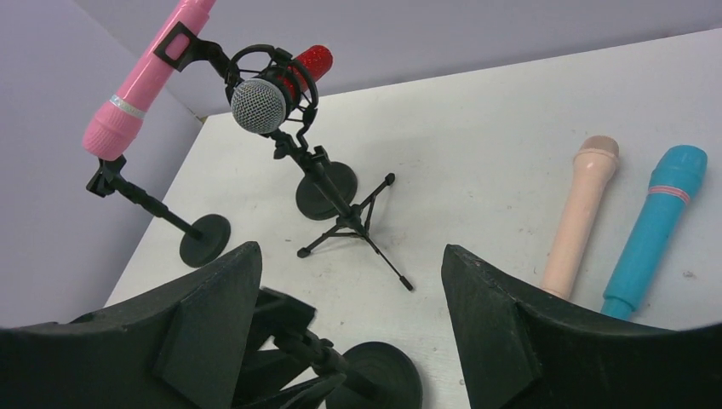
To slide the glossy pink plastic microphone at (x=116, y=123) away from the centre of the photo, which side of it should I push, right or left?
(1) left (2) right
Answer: 2
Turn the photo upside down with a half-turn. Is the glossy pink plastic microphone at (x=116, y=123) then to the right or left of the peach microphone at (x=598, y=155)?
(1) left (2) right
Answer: 2
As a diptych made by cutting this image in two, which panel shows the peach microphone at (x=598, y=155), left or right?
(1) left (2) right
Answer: 2
